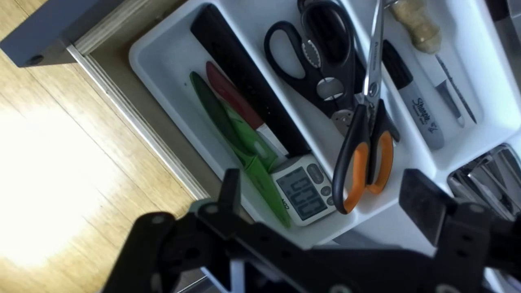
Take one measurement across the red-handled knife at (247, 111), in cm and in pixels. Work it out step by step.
Actual size ≈ 12.8 cm
Edges: (206, 68), (287, 153)
Size in the image = √((287 - 206)² + (153 - 68)²) = 117 px
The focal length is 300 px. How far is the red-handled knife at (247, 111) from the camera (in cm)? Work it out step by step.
Distance from the camera = focal length · actual size / size in the image = 300 · 12.8 / 117 = 32.8 cm
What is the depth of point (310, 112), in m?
0.324
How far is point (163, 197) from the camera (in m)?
1.202
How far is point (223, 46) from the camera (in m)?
0.290
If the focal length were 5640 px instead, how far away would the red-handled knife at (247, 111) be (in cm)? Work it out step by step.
Distance from the camera = focal length · actual size / size in the image = 5640 · 12.8 / 117 = 617.0 cm
